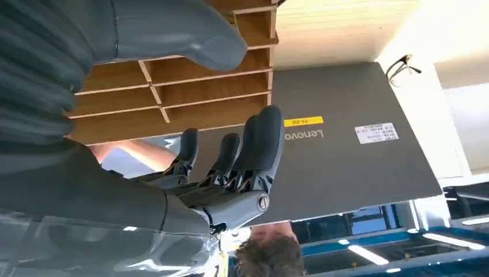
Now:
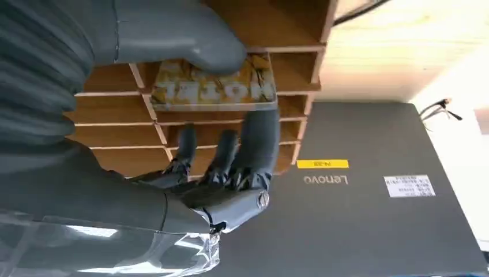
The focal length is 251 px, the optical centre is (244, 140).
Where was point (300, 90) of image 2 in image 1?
[263, 44]
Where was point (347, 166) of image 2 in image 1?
[322, 121]
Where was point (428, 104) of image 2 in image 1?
[392, 62]
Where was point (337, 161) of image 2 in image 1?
[313, 118]
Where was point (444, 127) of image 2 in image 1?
[409, 83]
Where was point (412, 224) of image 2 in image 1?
[380, 164]
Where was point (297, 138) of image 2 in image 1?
[267, 88]
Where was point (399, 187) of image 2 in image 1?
[368, 135]
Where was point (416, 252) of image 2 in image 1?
[383, 186]
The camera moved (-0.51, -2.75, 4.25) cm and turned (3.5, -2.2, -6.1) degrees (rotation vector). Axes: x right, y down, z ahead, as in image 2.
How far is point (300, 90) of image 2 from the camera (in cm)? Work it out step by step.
Match in image 1: (263, 44)
Lens distortion: small
Without the rotation = (263, 44) rotated by (-3.5, 2.2, 6.1) degrees = (281, 64)
Disparity in y = 64 − 90 = -26 px
Pixels from centre = 64 − 140 = -76 px
Depth = (focal length × move down − pixels from centre × move ahead) / disparity = (251 × (-2.75) − (-76) × 4.25) / (-26) = (-690.25 − (-323)) / (-26) = -367.25 / (-26) = 14.1 cm
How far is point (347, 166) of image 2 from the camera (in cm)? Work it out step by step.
Match in image 1: (322, 121)
Lens distortion: small
Without the rotation = (322, 121) rotated by (-3.5, 2.2, 6.1) degrees = (333, 145)
Disparity in y = 145 − 166 = -21 px
Pixels from centre = 145 − 140 = 5 px
Depth = (focal length × move down − pixels from centre × move ahead) / disparity = (251 × (-2.75) − 5 × 4.25) / (-21) = (-690.25 − 21.25) / (-21) = -711.5 / (-21) = 33.9 cm
